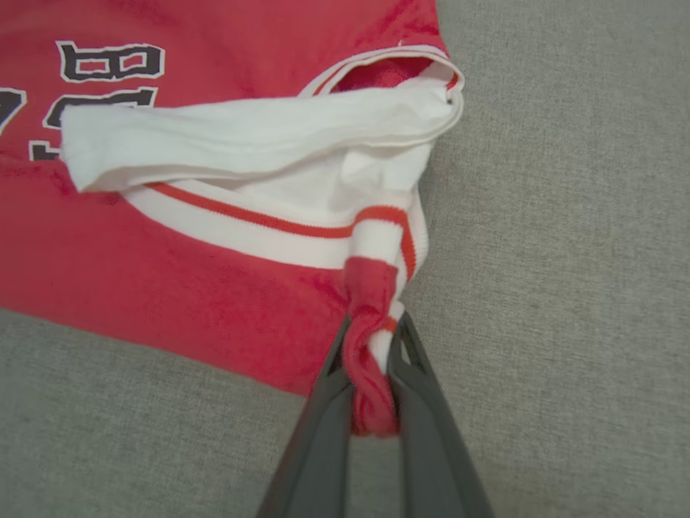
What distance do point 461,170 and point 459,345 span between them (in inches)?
3.03

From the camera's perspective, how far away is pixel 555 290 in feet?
0.428

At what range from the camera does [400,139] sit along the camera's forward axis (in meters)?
0.119

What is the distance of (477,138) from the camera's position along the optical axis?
16.2cm

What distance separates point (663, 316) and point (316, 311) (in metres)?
0.132

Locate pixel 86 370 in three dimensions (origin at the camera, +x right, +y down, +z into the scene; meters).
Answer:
(-0.097, 0.042, 0.133)

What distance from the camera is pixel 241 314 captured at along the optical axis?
127mm

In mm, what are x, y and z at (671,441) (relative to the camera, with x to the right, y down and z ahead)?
(114, 63, 107)

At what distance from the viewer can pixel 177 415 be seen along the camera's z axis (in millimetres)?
124

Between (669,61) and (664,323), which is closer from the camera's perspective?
(664,323)

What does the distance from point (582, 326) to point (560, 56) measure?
0.146 metres

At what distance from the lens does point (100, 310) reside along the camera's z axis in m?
0.135

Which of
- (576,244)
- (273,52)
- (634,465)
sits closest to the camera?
(634,465)

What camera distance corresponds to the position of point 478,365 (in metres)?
0.122

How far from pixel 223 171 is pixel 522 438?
0.454ft

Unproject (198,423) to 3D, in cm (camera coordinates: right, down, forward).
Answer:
(-5.2, 5.8, 12.3)

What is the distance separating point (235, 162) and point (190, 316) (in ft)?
0.186

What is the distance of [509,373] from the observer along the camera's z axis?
0.120 meters

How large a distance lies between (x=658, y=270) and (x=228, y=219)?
0.169 metres

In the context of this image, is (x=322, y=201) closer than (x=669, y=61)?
Yes

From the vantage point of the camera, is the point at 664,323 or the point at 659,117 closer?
the point at 664,323

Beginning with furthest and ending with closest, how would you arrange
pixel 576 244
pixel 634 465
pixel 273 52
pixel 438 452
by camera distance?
pixel 273 52 > pixel 576 244 > pixel 634 465 > pixel 438 452

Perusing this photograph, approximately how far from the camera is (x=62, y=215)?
14.8cm
